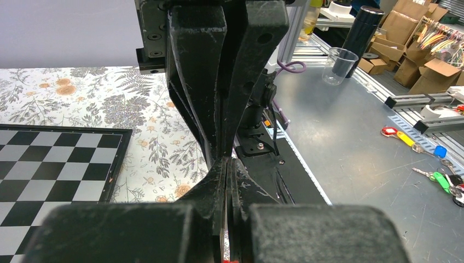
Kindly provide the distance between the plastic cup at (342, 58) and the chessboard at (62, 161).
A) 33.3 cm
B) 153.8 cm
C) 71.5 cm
C
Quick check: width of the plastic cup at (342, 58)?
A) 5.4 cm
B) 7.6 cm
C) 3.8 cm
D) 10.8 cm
B
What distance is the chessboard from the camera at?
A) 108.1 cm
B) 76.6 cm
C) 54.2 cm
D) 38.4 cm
D
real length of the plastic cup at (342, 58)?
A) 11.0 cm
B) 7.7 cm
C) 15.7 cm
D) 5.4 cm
A
